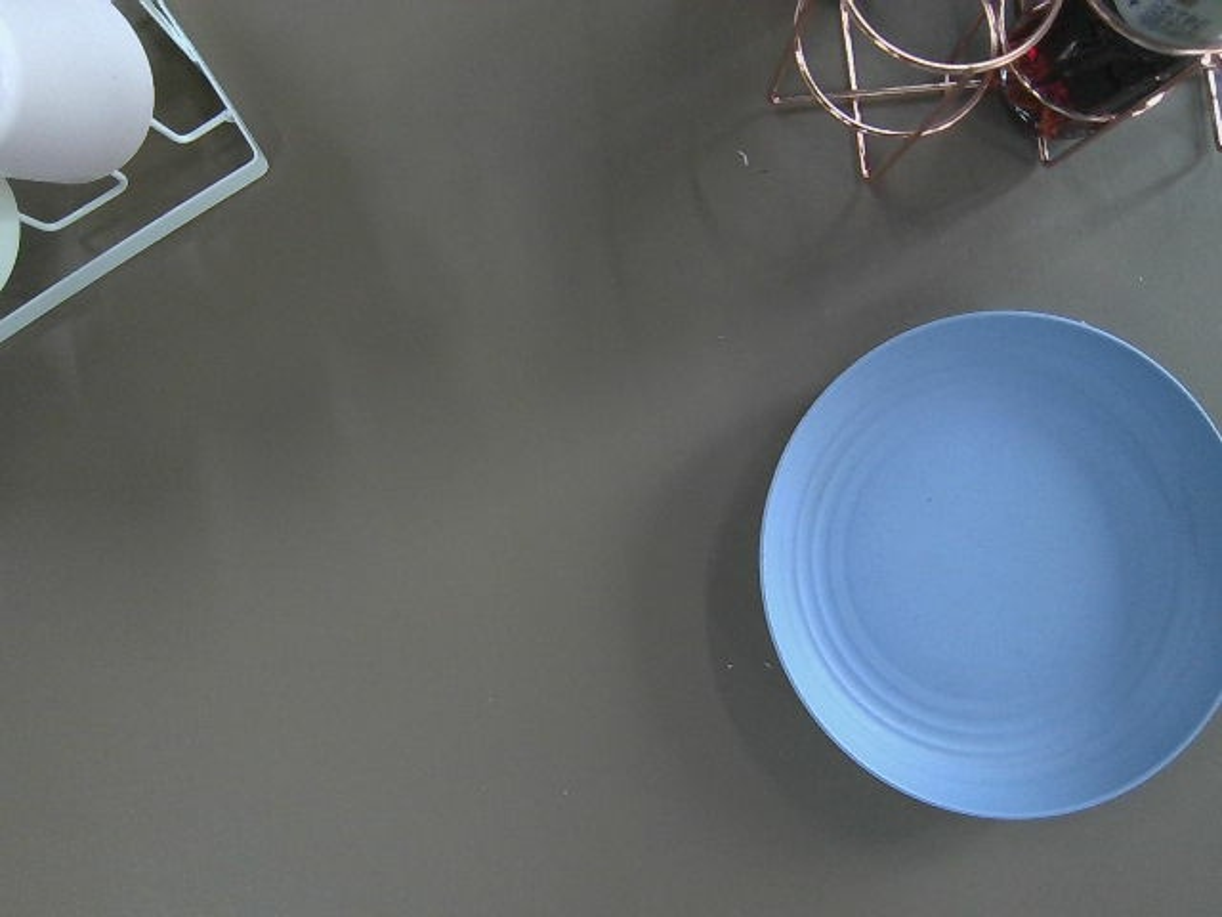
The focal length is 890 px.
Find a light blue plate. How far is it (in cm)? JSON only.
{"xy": [1003, 564], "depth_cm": 42.1}
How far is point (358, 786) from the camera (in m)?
0.407
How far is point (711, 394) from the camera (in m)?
0.421
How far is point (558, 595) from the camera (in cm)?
41.4
